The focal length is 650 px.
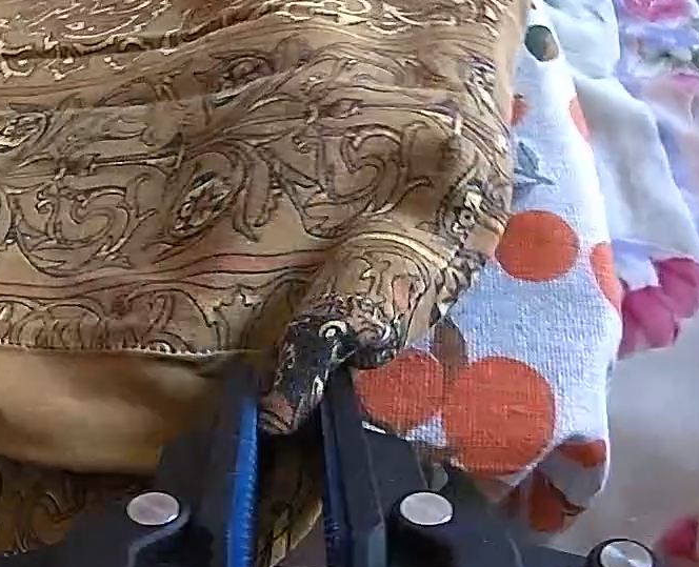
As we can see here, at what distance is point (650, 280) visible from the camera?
1.378 ft

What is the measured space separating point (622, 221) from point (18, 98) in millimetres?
408

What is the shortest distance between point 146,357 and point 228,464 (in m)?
0.044

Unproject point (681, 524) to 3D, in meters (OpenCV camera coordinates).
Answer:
(0.195, 0.144, 0.331)

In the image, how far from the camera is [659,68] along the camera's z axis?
0.582 meters

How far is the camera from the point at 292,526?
0.111 m

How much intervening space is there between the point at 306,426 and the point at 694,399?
35.1cm

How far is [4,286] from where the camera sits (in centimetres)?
14.1

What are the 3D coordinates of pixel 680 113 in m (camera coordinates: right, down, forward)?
(0.309, -0.148, 0.535)

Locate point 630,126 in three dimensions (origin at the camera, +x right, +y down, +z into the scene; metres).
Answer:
(0.240, -0.126, 0.508)

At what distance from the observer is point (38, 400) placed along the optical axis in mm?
121

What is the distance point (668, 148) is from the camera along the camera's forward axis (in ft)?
1.645

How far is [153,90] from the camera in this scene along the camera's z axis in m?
0.175

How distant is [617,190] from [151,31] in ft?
1.262

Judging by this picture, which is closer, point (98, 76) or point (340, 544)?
point (340, 544)

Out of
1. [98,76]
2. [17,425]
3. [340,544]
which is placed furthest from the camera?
[98,76]

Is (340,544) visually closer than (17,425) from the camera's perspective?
Yes

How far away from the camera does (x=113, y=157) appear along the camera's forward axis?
6.42 inches

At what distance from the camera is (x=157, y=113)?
0.170 m

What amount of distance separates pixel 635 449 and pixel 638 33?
1.553 ft

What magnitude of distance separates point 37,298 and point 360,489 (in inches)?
3.67

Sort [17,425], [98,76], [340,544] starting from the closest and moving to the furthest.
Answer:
[340,544]
[17,425]
[98,76]
